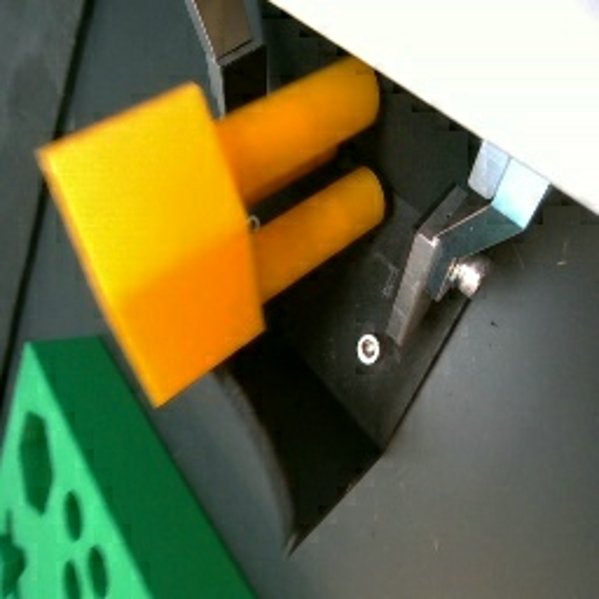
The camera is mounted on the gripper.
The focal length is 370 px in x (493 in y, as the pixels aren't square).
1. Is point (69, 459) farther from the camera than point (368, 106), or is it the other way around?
point (69, 459)
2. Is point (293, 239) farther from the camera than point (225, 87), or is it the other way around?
point (225, 87)
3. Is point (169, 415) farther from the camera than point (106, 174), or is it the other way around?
point (169, 415)
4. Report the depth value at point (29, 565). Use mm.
246
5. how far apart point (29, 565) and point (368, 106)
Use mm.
300
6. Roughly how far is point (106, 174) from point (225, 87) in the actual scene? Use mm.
77
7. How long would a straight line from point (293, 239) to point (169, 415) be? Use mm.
161
